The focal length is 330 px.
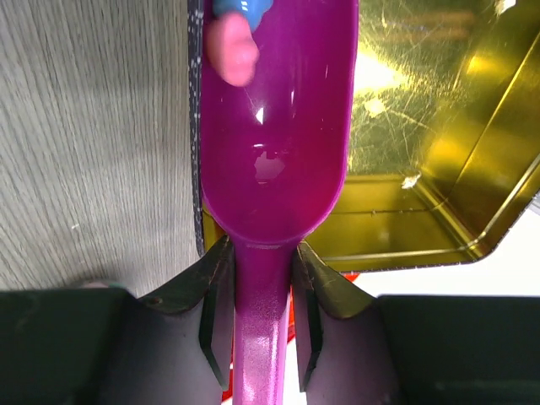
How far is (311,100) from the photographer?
123mm

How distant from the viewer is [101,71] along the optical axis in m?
0.139

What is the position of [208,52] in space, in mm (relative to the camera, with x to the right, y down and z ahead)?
(-22, -54, 118)

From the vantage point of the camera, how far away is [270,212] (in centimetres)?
12.1

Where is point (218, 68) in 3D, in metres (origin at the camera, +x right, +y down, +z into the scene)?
(-0.019, -0.048, 0.118)

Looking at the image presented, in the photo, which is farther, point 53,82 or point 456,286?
point 456,286

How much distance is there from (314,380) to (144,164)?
0.509ft

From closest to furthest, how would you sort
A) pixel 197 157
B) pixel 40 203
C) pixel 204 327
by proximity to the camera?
pixel 204 327 → pixel 197 157 → pixel 40 203

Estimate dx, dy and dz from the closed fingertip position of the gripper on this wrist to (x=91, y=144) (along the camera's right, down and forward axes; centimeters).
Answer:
(-8.4, -4.6, 1.0)

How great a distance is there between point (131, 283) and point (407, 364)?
262mm

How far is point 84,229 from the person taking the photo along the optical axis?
0.192 meters

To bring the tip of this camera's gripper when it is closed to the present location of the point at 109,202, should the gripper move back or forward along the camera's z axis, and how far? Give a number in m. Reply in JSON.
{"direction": "forward", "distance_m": 0.041}

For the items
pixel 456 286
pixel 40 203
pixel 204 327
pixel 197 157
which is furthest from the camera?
pixel 456 286

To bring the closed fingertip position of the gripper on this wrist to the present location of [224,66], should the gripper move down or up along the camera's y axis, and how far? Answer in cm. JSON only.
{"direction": "up", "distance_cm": 6.6}

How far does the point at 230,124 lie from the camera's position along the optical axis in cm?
12.3

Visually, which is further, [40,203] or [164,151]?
[164,151]

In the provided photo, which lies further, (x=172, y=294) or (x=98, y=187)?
(x=98, y=187)

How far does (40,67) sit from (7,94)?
0.054 ft

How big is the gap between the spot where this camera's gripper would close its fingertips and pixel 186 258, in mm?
154

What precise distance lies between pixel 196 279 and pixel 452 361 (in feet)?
0.235

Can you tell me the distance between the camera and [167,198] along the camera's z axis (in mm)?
218

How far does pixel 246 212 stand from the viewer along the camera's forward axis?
0.121 metres

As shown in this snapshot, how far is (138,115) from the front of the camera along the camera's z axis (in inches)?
6.46

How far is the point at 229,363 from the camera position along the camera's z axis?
10.1 cm

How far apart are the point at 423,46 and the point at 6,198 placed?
23.9 cm

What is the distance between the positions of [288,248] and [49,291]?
9.5cm

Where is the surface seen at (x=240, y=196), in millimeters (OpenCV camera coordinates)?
(-11, -2, 122)
